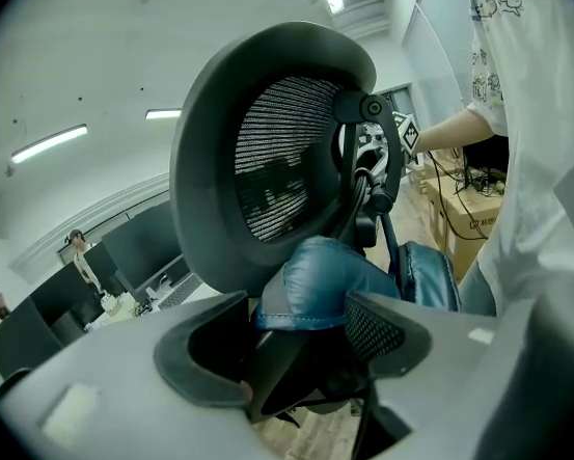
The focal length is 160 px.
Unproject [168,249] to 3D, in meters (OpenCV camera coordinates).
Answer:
(-0.617, 0.110, 0.715)

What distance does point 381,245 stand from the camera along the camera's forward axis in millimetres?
1455

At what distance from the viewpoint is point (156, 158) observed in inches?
100.01

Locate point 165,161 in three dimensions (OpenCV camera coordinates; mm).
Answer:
(-2620, -1423, 2715)

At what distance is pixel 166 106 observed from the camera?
2.089m

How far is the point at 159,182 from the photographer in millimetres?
2664

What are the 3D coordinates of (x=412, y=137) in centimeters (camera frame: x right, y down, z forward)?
(30.8, -22.5, 28.1)

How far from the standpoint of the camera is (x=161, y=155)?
262.2cm

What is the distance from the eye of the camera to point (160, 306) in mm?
592

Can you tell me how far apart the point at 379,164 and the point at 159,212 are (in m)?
0.975

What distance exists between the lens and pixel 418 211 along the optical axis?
1550mm

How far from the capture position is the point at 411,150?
0.295 m

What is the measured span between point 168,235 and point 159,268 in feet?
0.583

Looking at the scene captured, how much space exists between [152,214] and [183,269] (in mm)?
353

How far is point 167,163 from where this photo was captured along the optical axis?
108.80 inches
